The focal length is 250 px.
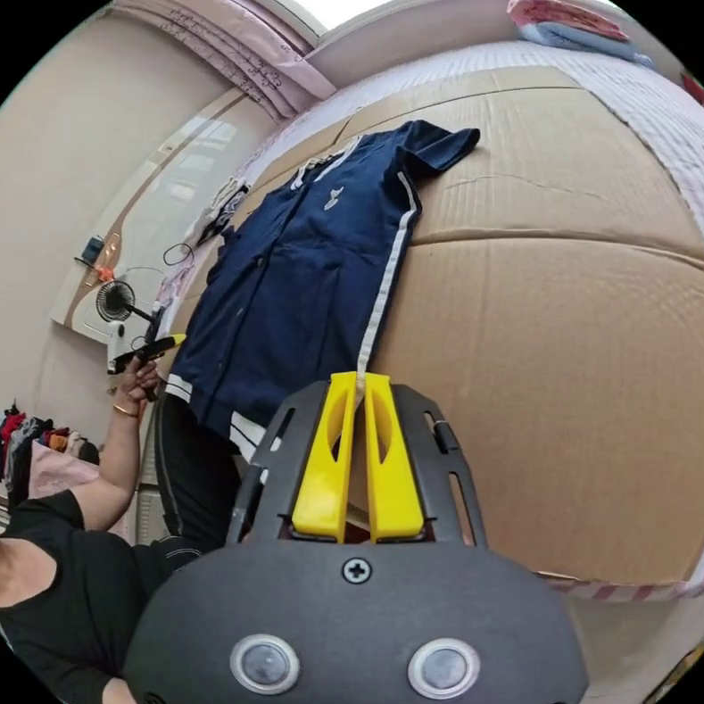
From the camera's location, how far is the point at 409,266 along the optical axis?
293 millimetres

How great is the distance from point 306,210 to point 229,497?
0.765 m

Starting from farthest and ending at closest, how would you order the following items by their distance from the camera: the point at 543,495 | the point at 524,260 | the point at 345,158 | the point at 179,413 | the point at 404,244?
the point at 179,413 > the point at 345,158 > the point at 404,244 > the point at 524,260 > the point at 543,495

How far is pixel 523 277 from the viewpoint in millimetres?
207

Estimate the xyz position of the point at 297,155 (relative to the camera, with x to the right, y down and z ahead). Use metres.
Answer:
(-0.231, -0.837, 0.887)

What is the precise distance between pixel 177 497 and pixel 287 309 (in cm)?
64.9

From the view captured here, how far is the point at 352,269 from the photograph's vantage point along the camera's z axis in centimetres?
33.7

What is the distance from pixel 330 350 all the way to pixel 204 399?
0.330 meters

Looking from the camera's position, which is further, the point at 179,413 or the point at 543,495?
the point at 179,413

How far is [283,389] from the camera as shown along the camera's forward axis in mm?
325

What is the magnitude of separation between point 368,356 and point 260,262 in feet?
1.286

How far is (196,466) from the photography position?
594 mm

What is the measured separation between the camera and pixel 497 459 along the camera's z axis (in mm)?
169

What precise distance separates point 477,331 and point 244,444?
342 mm

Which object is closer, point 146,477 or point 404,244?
point 404,244

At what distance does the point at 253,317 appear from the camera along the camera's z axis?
1.475 ft

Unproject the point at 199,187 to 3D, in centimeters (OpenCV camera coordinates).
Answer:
(-111.7, -123.7, 145.9)

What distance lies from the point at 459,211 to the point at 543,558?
14.79 inches

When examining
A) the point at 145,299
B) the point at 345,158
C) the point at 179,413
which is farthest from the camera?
the point at 145,299

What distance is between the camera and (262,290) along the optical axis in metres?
0.466

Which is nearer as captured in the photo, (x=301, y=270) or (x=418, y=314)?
(x=418, y=314)

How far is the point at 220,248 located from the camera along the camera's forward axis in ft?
2.470

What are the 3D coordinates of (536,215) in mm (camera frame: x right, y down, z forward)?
(202, -158, 215)
